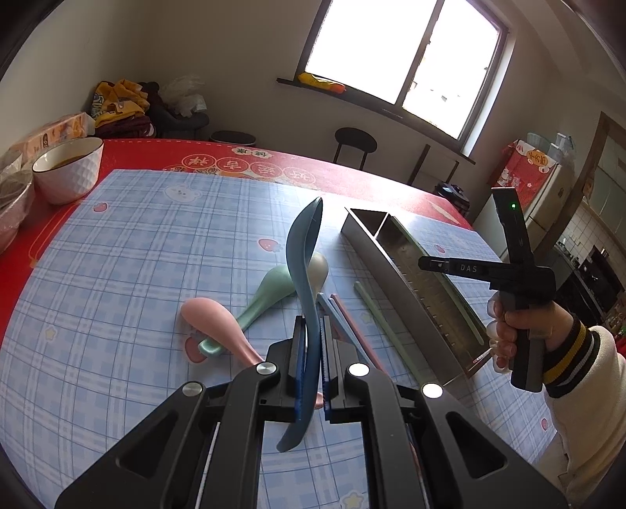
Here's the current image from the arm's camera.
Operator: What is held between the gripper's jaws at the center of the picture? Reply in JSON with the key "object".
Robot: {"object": "blue spoon"}
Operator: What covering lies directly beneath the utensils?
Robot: They are on a light blue and white plaid cloth.
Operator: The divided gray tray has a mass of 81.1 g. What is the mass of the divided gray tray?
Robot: 81.1 g
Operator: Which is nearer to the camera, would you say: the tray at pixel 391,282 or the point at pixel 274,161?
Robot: The tray
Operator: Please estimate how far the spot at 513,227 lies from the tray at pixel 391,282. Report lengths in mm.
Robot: 159 mm
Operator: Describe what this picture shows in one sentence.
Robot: A gripper holds a blue spoon above a table with pink and green spoons, thin sticks and a divided gray tray, while a person's hand at the right holds a black device.
